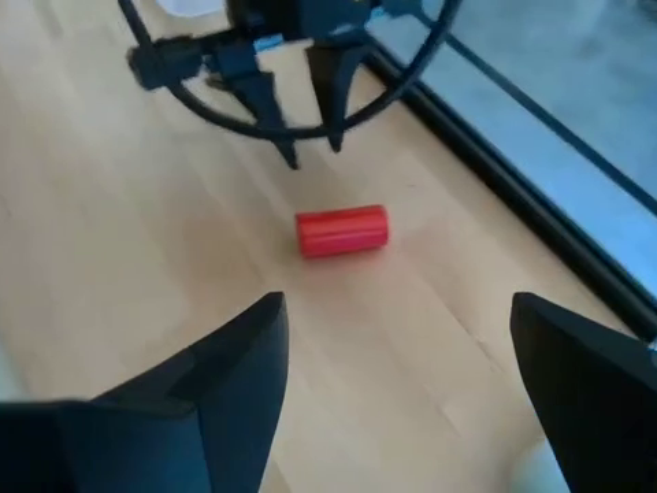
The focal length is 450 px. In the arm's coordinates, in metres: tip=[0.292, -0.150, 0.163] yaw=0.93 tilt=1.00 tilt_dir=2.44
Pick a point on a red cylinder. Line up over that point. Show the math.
Red cylinder: pixel (351, 230)
Where the gripper would land: (347, 459)
Offset right in the image ≈ -0.002 m
Offset up in the image ≈ 0.135 m
Image right, in the arm's axes = (cos(yaw), sin(yaw)) = (cos(0.93), sin(0.93)) = (0.598, 0.802)
Image up, in the arm's axes = (-sin(yaw), cos(yaw)) = (-0.802, 0.598)
Move = offset right * image right + offset up * image up = -0.002 * (0.598, 0.802) + 0.135 * (-0.802, 0.598) = (-0.109, 0.079) m
New position = tip + move = (0.292, -0.150) + (-0.109, 0.079) = (0.183, -0.071) m
Length of the move = sqrt((-0.109)^2 + 0.079^2) = 0.135 m
Lined up already (within 0.02 m)? 0.135 >= 0.02, so no
